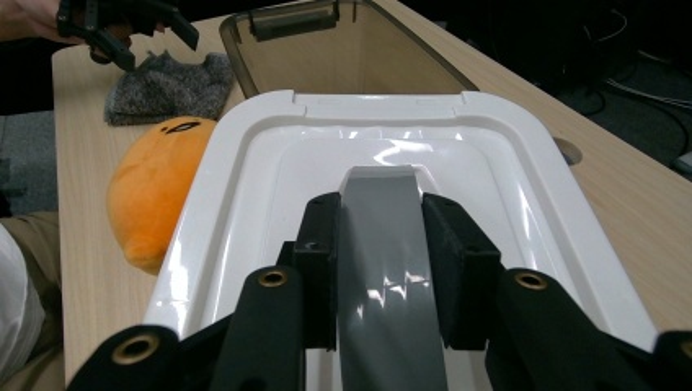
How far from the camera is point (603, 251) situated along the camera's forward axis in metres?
0.117

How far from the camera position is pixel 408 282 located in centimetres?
8.1

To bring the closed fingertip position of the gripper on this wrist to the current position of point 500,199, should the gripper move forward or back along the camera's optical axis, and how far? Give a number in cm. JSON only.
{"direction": "forward", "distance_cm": 4.4}

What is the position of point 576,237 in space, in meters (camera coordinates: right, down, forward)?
(0.081, 0.015, 0.124)

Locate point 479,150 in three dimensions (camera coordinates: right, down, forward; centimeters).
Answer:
(6.5, -2.2, 17.4)

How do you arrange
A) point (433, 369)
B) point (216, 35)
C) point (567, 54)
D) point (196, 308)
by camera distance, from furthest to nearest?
point (567, 54)
point (216, 35)
point (196, 308)
point (433, 369)

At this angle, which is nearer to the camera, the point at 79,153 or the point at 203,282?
the point at 203,282

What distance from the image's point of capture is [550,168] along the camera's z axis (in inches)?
6.25

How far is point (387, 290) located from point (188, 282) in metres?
0.059

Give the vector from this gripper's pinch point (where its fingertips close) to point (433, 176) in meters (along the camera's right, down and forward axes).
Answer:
(0.032, -0.015, 0.052)

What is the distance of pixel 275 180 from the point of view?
15.8 centimetres

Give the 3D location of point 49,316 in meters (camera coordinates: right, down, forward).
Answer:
(-0.336, 0.138, 0.400)

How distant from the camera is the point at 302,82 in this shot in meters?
0.416

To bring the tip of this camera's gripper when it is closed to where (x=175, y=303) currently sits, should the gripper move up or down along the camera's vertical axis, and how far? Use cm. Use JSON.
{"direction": "down", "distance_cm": 2.3}

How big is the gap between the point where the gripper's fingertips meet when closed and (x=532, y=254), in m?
0.065

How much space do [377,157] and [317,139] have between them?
0.102 ft

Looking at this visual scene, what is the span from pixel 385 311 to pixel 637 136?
193.4 centimetres

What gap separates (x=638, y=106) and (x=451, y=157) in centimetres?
204.5

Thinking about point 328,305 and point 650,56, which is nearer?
point 328,305

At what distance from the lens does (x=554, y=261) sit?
126 millimetres

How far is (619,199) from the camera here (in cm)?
36.9

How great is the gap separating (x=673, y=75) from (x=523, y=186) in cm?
244.2

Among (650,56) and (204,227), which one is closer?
(204,227)

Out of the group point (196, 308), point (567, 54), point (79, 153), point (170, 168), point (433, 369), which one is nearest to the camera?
point (433, 369)

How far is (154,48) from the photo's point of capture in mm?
570

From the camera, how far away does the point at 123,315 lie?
0.932 feet

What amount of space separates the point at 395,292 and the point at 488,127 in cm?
13.1
